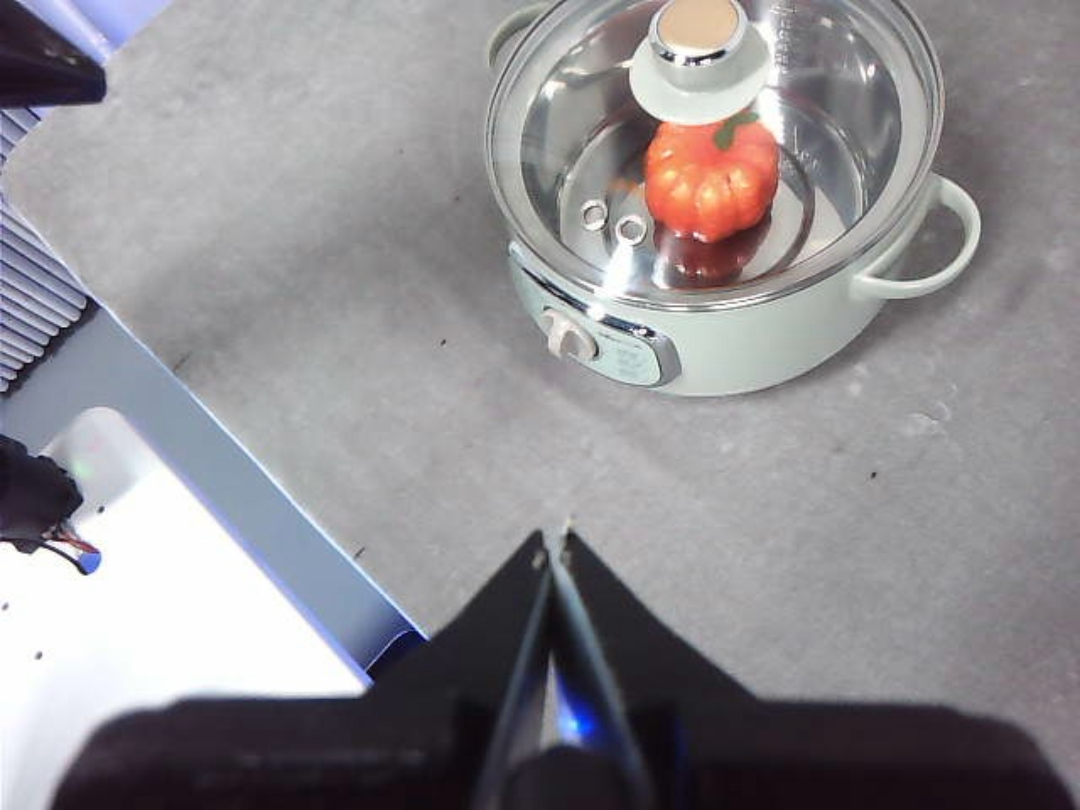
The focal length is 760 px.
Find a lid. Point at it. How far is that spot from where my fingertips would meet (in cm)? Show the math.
Where the fingertips would meet: at (552, 549), depth ≈ 13.4 cm
Lid: at (574, 102), depth ≈ 48.2 cm
Forward = object depth − fingertip depth = 48.2 − 13.4 = 34.8 cm
Right of the fingertips ≈ 1.3 cm
Down from the fingertips ≈ -21.6 cm
Straight-line distance = √(forward² + right² + down²) = √(34.8² + 1.3² + (-21.6)²) = 41.0 cm
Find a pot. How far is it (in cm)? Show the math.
Pixel: (743, 338)
Edge pixels: (495, 199), (974, 199)
Size in the image = 974 − 495 = 479 px
Physical size ≈ 24.3 cm
Distance from the camera = focal length × physical size ÷ size in the image = 760 × 24.3 ÷ 479 = 38.6 cm
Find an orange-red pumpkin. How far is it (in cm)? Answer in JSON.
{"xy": [712, 176], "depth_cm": 42.8}
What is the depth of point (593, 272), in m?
0.39
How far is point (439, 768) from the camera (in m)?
0.05
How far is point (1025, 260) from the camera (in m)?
0.49
